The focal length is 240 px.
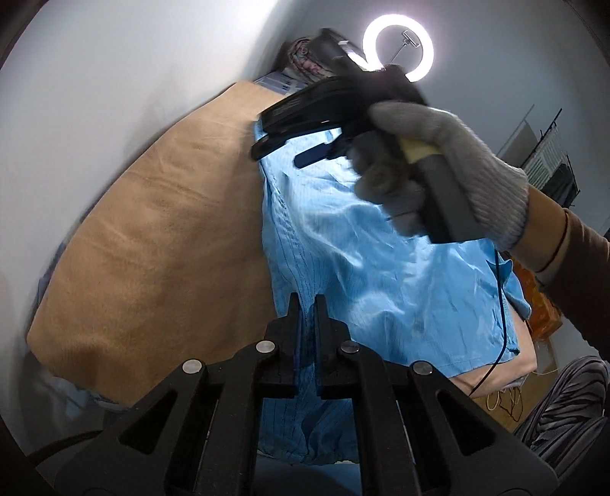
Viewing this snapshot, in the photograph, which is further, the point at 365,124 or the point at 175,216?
the point at 175,216

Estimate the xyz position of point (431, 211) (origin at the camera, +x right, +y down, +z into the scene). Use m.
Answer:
(0.087, -0.021, 0.144)

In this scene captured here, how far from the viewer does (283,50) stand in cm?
93.3

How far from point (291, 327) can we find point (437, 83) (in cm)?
209.2

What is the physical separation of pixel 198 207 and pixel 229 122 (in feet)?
0.684

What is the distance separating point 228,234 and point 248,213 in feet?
0.116

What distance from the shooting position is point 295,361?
75 millimetres

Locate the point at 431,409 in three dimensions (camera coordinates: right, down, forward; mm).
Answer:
(35, 47, 46)

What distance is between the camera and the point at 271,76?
0.857 m

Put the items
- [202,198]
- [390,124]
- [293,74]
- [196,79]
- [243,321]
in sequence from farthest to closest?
1. [293,74]
2. [196,79]
3. [202,198]
4. [243,321]
5. [390,124]

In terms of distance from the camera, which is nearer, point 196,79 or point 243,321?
point 243,321

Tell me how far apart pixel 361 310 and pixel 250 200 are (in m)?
0.163

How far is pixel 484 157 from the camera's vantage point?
111mm

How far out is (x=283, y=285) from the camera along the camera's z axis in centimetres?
16.1

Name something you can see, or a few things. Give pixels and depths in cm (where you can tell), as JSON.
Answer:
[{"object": "large light-blue pinstriped garment", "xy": [381, 267], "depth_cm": 26.5}, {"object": "tan blanket", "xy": [160, 244], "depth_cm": 17.3}, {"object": "ring light", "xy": [398, 47]}, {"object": "black cable", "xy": [505, 335]}]

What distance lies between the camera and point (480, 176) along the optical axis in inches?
4.56

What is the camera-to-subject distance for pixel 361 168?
0.173 meters

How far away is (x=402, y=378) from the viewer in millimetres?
65
